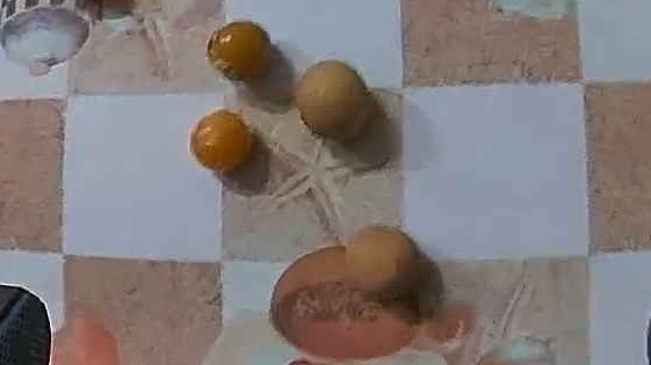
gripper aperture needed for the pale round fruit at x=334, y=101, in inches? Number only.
0.9
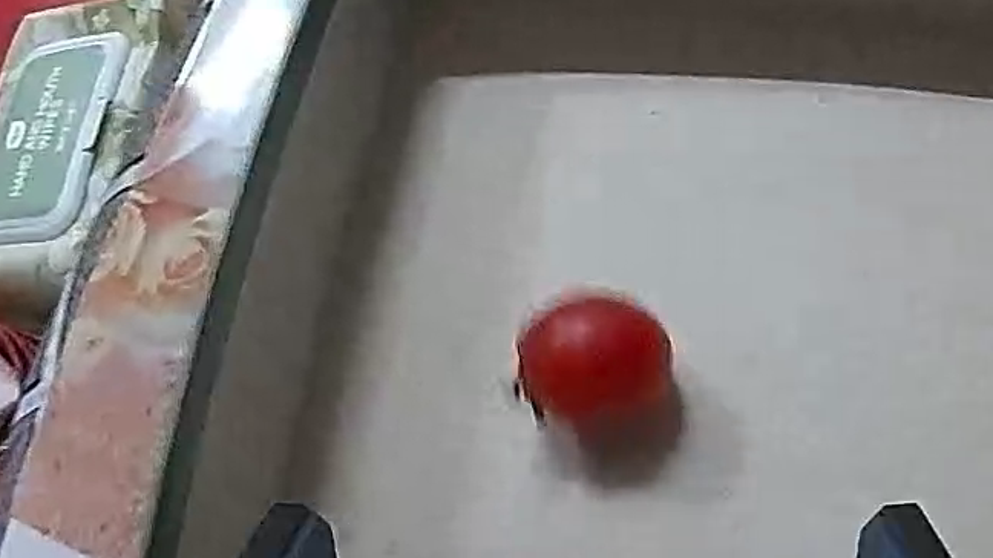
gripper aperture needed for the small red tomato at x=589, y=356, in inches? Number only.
0.8
